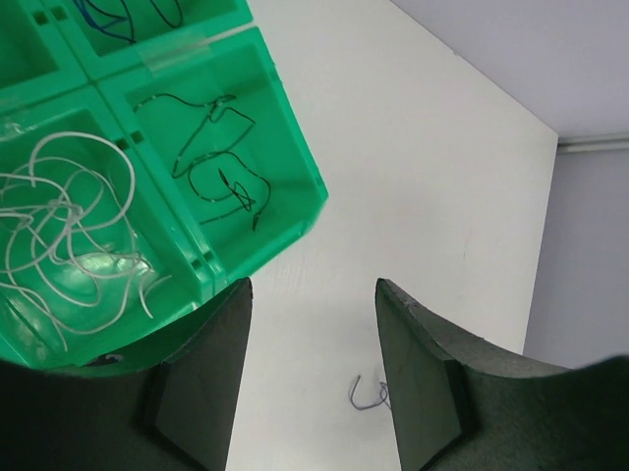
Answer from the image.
Now find how far point column 249, row 366 is from point column 149, row 308.
[A] 5 in [B] 10 in
[A]
Now find how far point column 447, row 127 is from point column 391, row 310.
[A] 20 in [B] 37 in
[A]
Now find how far point column 122, row 198 is from point column 83, row 106.
[A] 1 in [B] 3 in
[B]
What's the z-distance of point column 207, row 397 from the camera?
[A] 7 in [B] 4 in [C] 2 in
[B]
